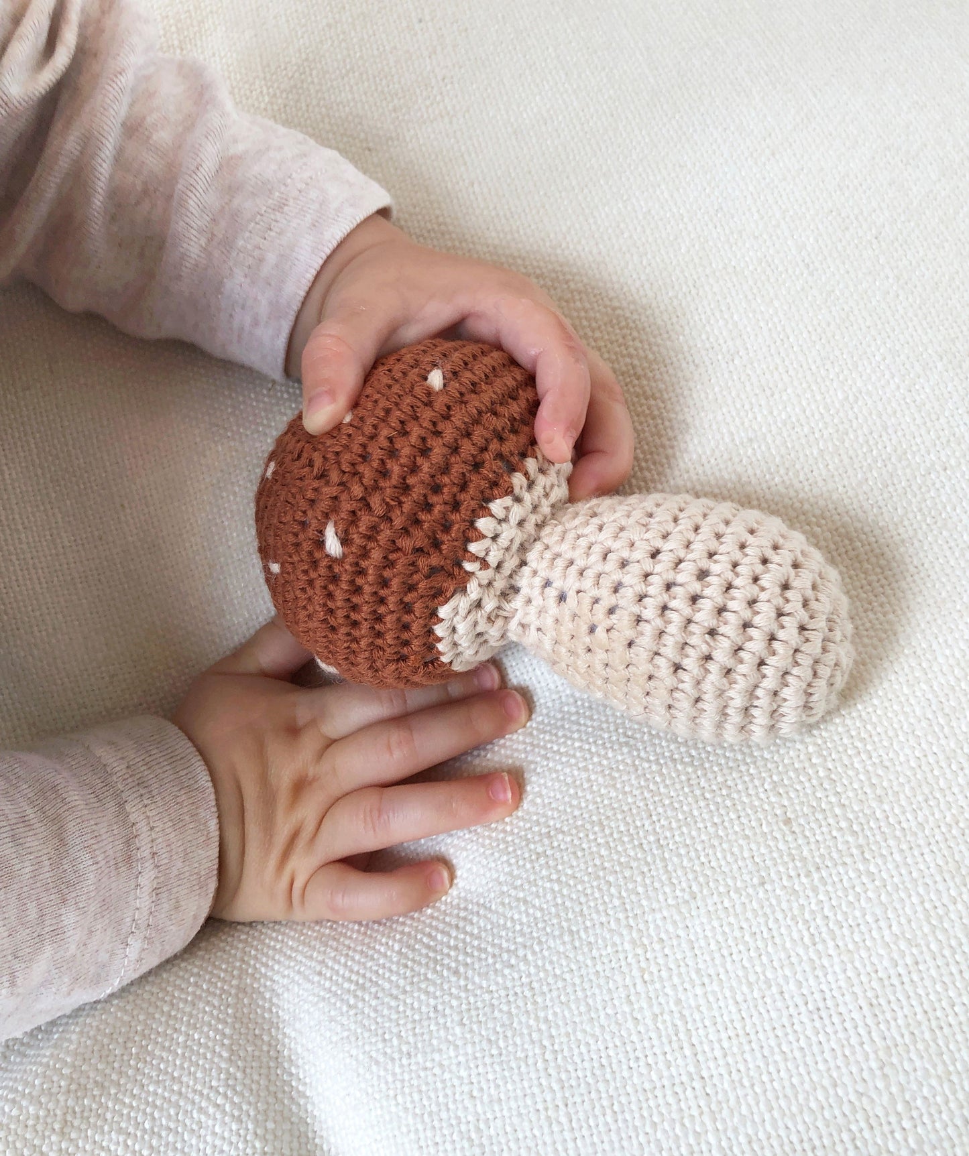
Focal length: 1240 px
Edge to edge, how wide is the cream crochet mushroom stem?
Approximately 52 mm
Which is nearest the camera out of the knit sleeve cuff at column 162, row 835 and the cream crochet mushroom stem?
The cream crochet mushroom stem
If you measured the brown crochet mushroom cap with a tape, what would you get along its longest side?
Approximately 84 mm
